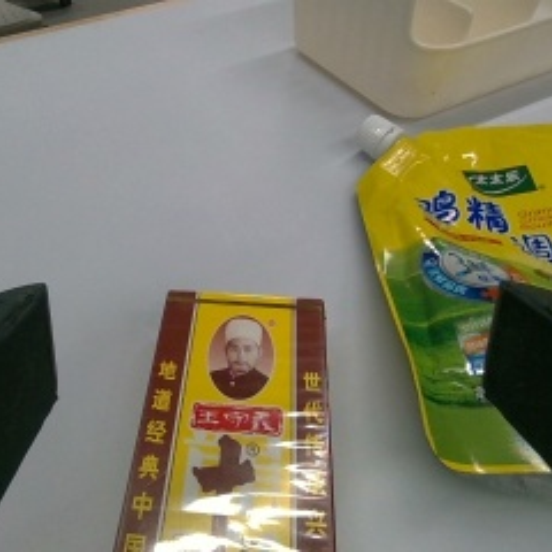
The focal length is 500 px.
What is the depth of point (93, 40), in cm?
38.6
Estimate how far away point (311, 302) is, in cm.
18.4
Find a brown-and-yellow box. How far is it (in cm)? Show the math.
Location: (231, 463)
Endpoints: (141, 422), (327, 422)
Size in pixels = 327 - 141 = 186 px
Actual size ≈ 5.7 cm
Depth = focal length * actual size / size in pixels = 500 * 5.7 / 186 = 15.3 cm
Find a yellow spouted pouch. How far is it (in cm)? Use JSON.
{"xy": [532, 203], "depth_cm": 23.9}
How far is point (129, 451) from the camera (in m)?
0.17
